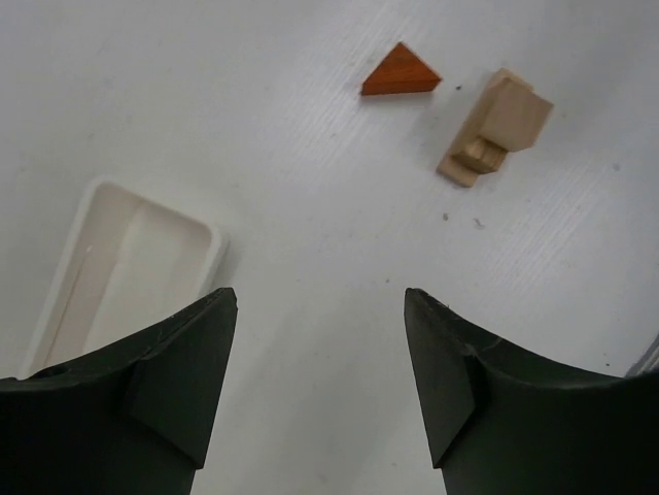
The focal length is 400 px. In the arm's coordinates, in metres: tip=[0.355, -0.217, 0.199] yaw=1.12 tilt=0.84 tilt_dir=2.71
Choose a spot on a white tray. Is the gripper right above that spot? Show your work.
White tray: at (138, 260)
Going straight down, the gripper lands at: (331, 261)
Error right in the image ~ -0.161 m
Error up in the image ~ 0.002 m
Image right, in the arm's axes = (cos(yaw), sin(yaw)) = (cos(1.12), sin(1.12)) = (0.436, 0.900)
Image up, in the arm's axes = (-sin(yaw), cos(yaw)) = (-0.900, 0.436)
Move = error right * image right + error up * image up = -0.161 * (0.436, 0.900) + 0.002 * (-0.900, 0.436) = (-0.072, -0.144) m
Target = tip + move = (0.355, -0.217) + (-0.072, -0.144) = (0.283, -0.361) m
Length of the move = sqrt((-0.072)**2 + (-0.144)**2) = 0.161 m
Lined up (within 0.02 m)? 0.161 >= 0.02, so no
